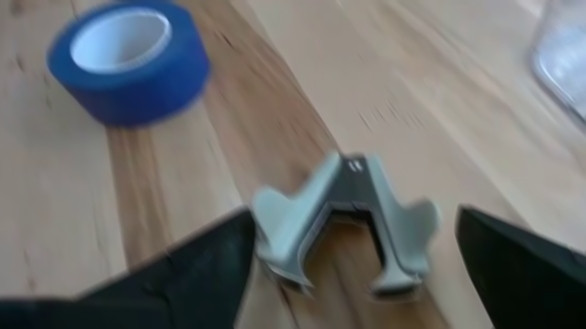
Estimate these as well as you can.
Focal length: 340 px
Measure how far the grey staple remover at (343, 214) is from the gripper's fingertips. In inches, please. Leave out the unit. 0.3
